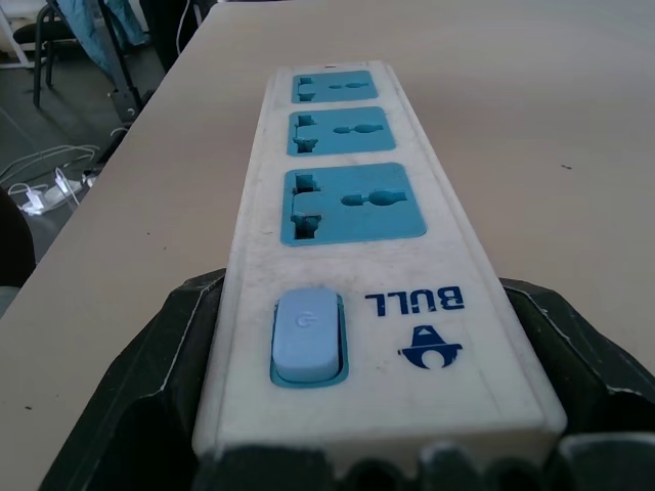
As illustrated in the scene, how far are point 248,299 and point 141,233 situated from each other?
0.352 feet

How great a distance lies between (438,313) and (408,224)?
0.085 feet

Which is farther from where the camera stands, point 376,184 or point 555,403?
point 376,184

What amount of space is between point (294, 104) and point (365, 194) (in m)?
0.06

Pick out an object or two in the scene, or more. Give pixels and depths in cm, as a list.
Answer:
- power strip [353, 235]: 8.9 cm

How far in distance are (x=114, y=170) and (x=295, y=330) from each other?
0.600 feet

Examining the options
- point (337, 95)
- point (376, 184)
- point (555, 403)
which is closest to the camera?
point (555, 403)

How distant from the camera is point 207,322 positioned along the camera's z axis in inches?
2.90

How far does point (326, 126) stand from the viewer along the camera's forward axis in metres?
0.13

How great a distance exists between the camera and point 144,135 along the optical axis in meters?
0.24

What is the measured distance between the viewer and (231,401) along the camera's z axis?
61mm

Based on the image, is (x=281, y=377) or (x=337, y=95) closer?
(x=281, y=377)

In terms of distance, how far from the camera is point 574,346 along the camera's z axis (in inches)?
2.48

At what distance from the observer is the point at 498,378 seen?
6.2cm

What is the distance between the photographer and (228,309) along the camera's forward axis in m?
0.07

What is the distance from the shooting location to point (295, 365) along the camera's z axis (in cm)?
6.2

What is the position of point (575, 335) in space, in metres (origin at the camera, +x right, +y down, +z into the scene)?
(0.041, 0.015, 0.065)

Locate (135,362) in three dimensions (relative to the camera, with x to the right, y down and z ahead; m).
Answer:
(-0.029, 0.019, 0.063)
